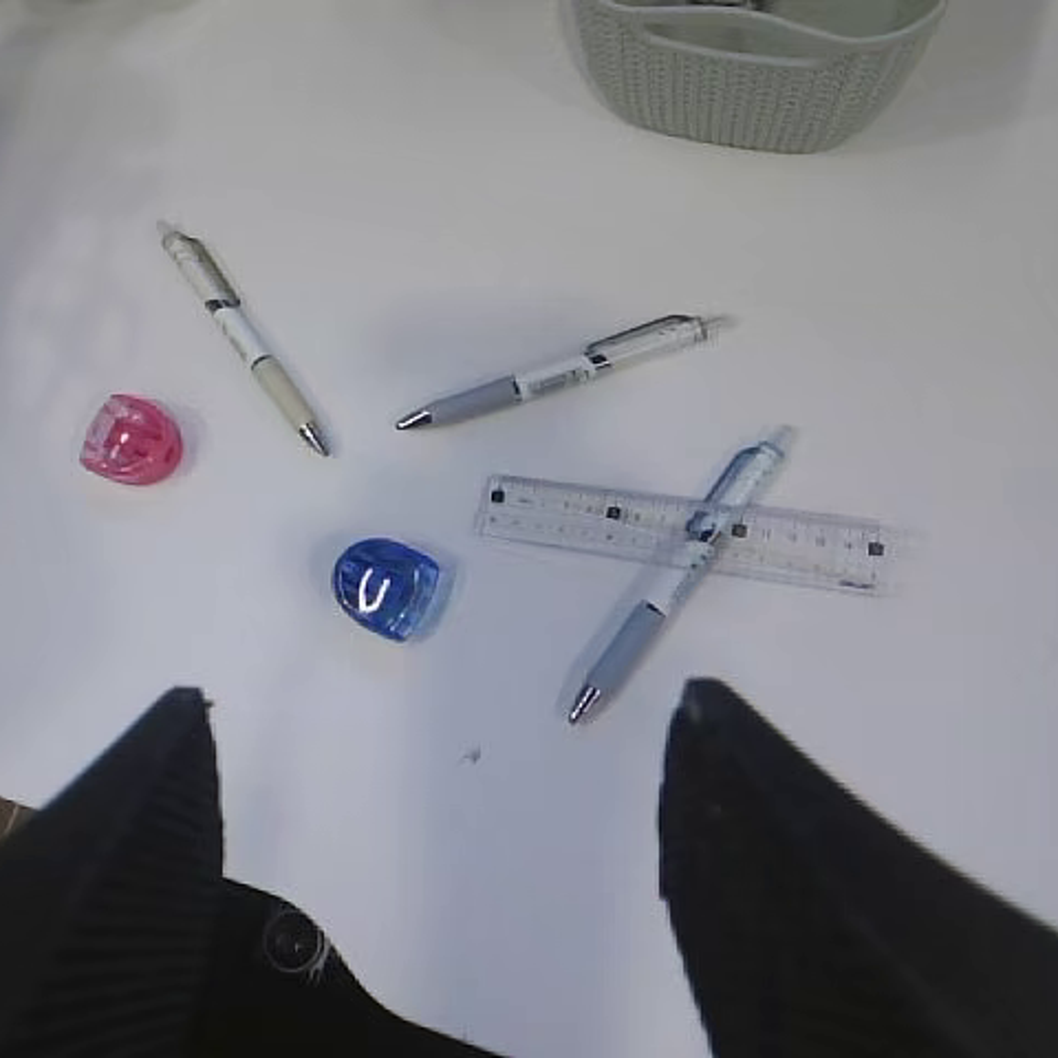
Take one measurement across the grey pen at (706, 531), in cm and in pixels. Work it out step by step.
Actual size ≈ 14.7 cm
Edges: (568, 712), (785, 429)
Apparent size = √((785 − 568)² + (712 − 429)²) = 357 px
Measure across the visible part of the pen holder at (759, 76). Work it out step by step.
Actual size ≈ 12.9 cm
Edges: (591, 76), (907, 76)
Apparent size = 907 − 591 = 316 px
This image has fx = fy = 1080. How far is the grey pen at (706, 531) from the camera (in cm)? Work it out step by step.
Distance = focal length × actual size / apparent size = 1080 × 14.7 / 357 = 44.5 cm
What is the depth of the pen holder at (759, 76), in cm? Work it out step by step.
Distance = focal length × actual size / apparent size = 1080 × 12.9 / 316 = 44.1 cm
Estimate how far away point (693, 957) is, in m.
0.11
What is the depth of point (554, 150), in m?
0.51
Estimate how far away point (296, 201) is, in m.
0.52
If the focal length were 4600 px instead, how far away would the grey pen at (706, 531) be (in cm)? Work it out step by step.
Distance = focal length × actual size / apparent size = 4600 × 14.7 / 357 = 189.4 cm
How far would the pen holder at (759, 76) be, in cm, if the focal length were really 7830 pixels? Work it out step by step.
Distance = focal length × actual size / apparent size = 7830 × 12.9 / 316 = 319.6 cm
